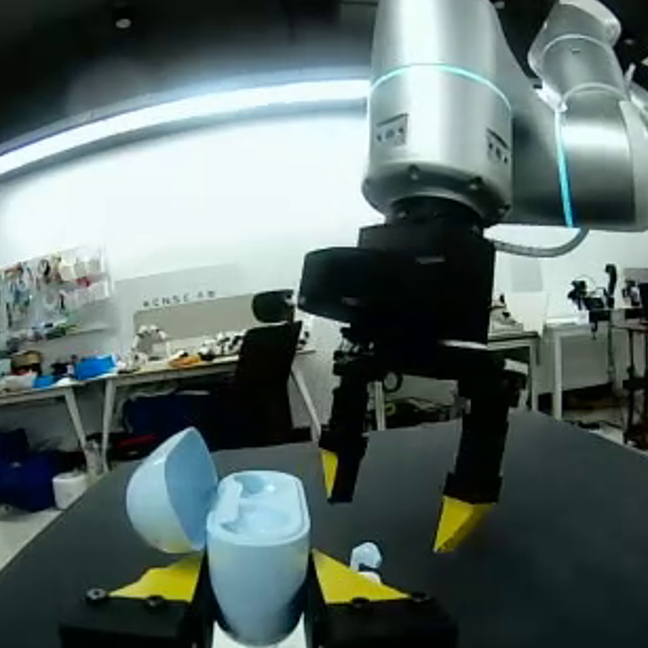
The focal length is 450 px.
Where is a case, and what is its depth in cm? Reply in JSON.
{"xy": [256, 549], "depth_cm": 9.6}
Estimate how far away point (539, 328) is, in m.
2.38
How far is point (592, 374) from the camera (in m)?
2.92
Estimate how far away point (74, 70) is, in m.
2.41
